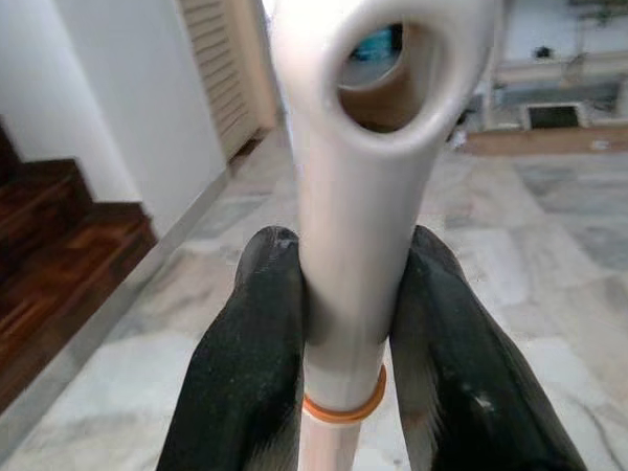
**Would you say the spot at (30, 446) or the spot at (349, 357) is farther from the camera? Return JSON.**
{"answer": "spot at (30, 446)"}

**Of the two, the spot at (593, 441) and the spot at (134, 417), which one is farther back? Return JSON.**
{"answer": "spot at (134, 417)"}

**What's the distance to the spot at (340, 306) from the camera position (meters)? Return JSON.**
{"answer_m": 0.081}

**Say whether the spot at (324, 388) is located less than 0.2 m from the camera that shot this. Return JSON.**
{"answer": true}

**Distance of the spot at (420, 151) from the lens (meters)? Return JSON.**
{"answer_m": 0.064}

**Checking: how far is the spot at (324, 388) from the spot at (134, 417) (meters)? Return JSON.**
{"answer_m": 1.089}

